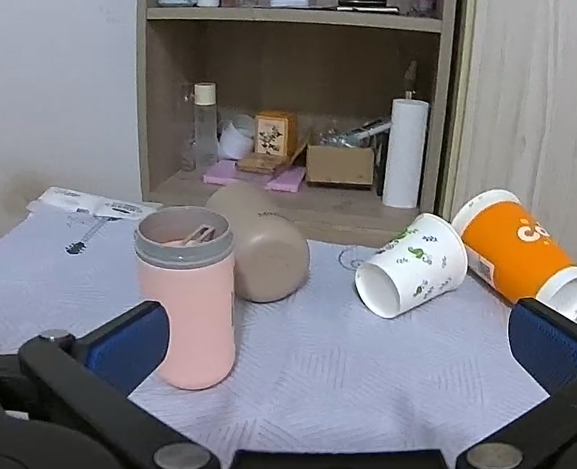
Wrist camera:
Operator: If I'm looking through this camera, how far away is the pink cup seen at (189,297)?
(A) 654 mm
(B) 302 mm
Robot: (B) 302 mm
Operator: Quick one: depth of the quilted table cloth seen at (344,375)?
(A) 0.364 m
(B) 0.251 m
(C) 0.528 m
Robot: (A) 0.364 m
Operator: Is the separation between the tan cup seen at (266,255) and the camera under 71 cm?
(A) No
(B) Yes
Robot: (B) Yes
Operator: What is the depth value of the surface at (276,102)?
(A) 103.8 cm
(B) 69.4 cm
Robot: (A) 103.8 cm
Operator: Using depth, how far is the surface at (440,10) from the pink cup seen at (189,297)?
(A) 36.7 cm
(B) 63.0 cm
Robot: (B) 63.0 cm
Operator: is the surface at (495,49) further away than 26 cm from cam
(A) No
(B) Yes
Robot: (B) Yes
